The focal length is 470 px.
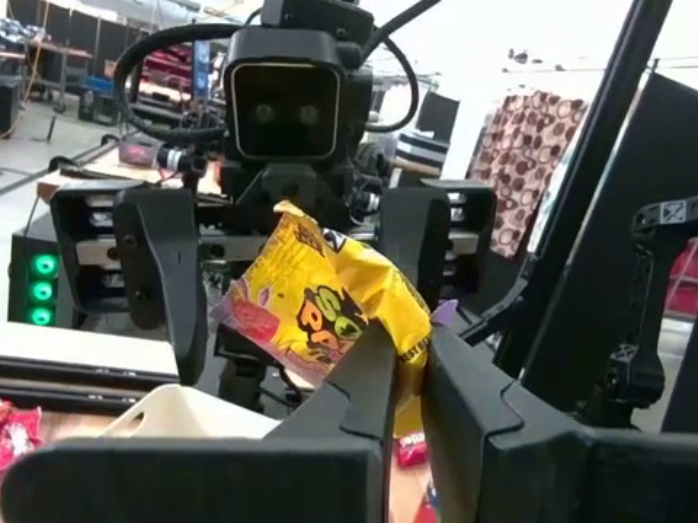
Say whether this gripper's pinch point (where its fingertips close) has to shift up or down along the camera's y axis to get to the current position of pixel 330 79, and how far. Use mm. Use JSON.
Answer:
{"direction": "up", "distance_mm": 96}

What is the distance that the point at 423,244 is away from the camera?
0.188 m

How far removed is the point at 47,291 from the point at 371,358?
2215mm

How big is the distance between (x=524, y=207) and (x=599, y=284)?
4.351 ft

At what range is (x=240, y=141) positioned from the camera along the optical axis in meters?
0.211

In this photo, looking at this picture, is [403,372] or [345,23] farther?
[345,23]

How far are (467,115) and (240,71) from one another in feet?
15.189

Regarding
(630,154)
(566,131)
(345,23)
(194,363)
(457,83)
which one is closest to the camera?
(194,363)

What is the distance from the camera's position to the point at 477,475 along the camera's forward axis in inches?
2.40

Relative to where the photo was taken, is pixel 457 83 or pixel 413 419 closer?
pixel 413 419

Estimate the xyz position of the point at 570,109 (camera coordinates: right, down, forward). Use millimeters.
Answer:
(1483, -1016, 3098)

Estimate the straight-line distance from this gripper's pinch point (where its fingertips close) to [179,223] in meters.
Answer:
0.107

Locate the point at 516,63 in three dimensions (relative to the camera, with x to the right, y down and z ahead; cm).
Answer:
(162.0, -191.3, 448.8)

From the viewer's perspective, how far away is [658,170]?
6.458ft

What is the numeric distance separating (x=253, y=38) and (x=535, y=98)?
360.6 cm

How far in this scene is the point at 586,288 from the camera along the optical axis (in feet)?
7.075

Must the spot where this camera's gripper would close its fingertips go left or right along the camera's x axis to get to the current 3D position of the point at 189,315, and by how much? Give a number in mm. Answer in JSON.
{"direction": "left", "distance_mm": 61}

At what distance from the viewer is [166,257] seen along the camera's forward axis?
0.539ft

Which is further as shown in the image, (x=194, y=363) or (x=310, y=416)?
(x=194, y=363)

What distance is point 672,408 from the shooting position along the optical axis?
6.617 ft

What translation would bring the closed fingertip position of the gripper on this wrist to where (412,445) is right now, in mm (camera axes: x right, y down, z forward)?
(72, 228, 519)

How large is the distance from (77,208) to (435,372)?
0.172m

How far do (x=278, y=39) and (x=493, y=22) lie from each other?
198.98 inches

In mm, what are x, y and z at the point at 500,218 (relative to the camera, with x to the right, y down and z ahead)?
(1150, -324, 3531)

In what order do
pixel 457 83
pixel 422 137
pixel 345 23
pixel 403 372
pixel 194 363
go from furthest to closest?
pixel 457 83, pixel 422 137, pixel 345 23, pixel 194 363, pixel 403 372

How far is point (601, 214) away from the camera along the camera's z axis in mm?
2050

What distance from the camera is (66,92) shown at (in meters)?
5.010
